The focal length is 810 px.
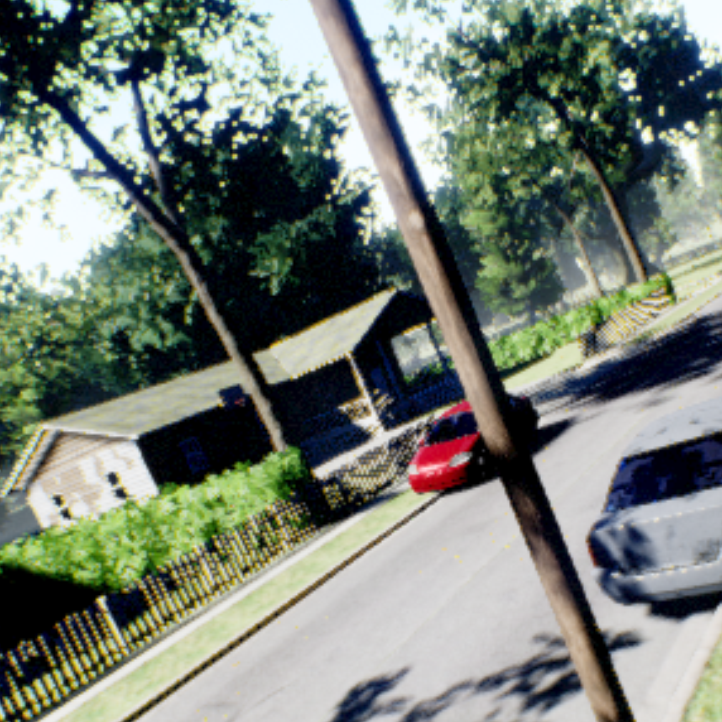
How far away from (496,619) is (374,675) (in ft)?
5.43

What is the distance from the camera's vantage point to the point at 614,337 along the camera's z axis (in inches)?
1516

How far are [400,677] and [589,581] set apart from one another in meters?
2.65

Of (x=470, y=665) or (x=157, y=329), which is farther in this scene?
(x=157, y=329)

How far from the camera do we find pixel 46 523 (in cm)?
4298

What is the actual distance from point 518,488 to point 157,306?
57718mm

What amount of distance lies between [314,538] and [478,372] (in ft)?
53.9

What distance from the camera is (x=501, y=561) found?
11980mm

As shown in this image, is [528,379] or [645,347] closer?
[645,347]

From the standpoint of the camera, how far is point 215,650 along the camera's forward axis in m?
13.5

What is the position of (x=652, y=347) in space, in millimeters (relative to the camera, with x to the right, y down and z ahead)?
(11385, -500, 30718)

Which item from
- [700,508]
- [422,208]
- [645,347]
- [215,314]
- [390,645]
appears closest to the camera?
[422,208]

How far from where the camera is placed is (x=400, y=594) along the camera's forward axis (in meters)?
12.5

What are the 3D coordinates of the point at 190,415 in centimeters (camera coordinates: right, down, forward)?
(-758, 265, 3781)

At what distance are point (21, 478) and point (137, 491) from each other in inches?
354

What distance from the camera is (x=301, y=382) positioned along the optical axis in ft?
149

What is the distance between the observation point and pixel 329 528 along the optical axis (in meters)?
20.4

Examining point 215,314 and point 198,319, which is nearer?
point 215,314

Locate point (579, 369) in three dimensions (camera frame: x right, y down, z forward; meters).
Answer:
(9.26, 0.43, 33.49)

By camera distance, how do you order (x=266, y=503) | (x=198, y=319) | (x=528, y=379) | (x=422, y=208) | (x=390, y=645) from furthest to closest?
(x=198, y=319) > (x=528, y=379) > (x=266, y=503) > (x=390, y=645) > (x=422, y=208)

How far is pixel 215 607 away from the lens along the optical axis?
665 inches

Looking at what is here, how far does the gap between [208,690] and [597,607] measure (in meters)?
6.25

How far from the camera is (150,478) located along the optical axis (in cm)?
3688
